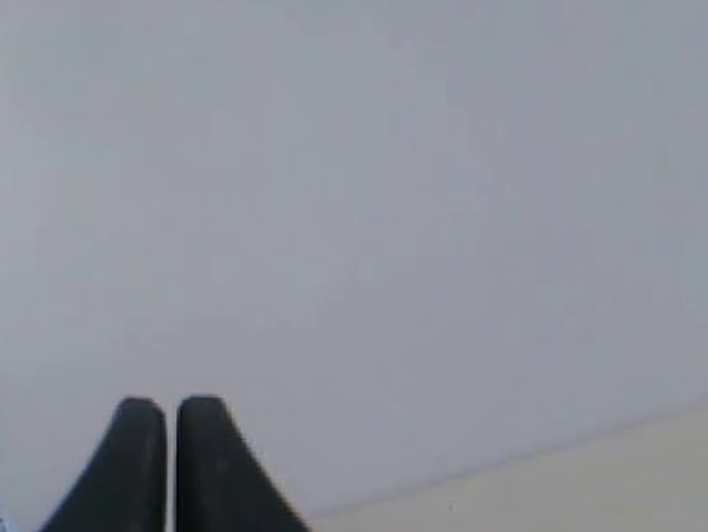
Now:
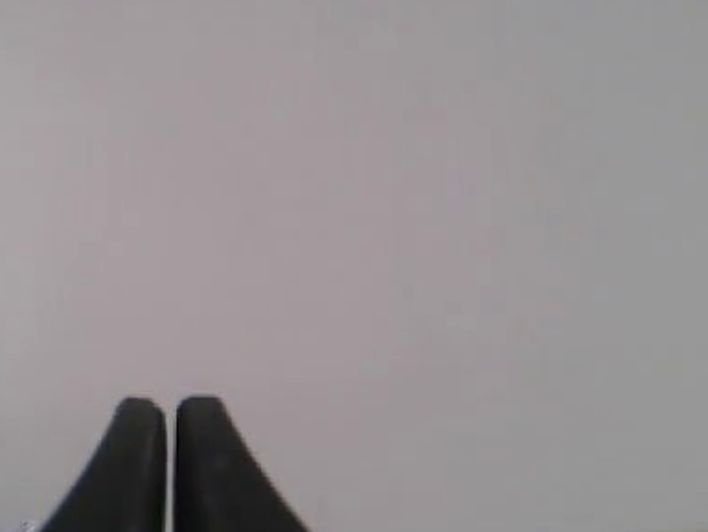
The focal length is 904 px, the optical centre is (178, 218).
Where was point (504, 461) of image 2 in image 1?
[472, 356]
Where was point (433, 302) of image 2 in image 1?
[371, 198]
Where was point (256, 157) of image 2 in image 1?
[169, 70]
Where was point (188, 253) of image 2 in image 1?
[114, 180]
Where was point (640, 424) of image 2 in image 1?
[604, 297]
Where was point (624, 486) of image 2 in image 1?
[599, 367]
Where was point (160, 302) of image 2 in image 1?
[93, 237]
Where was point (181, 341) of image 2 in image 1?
[120, 276]
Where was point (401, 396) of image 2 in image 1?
[356, 302]
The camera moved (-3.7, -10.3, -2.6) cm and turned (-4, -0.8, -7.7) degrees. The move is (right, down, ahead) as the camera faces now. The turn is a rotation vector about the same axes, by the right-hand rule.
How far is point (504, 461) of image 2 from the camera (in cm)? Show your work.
Match in image 1: (472, 356)
Lens distortion: small
With the camera's turn undone = (472, 356) rotated by (4, 0.8, 7.7) degrees = (466, 331)
Disparity in y = 331 - 461 = -130 px
Pixels from centre = 331 - 218 = 113 px
Depth = (focal length * move down - pixels from centre * move ahead) / disparity = (904 * (-10.3) - 113 * (-2.6)) / (-130) = (-9311.2 - (-293.8)) / (-130) = -9017.4 / (-130) = 69.4 cm
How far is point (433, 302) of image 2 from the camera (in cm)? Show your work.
Match in image 1: (371, 198)
Lens distortion: small
With the camera's turn undone = (371, 198) rotated by (4, 0.8, 7.7) degrees = (390, 162)
Disparity in y = 162 - 302 = -140 px
Pixels from centre = 162 - 218 = -56 px
Depth = (focal length * move down - pixels from centre * move ahead) / disparity = (904 * (-10.3) - (-56) * (-2.6)) / (-140) = (-9311.2 - 145.6) / (-140) = -9456.8 / (-140) = 67.5 cm
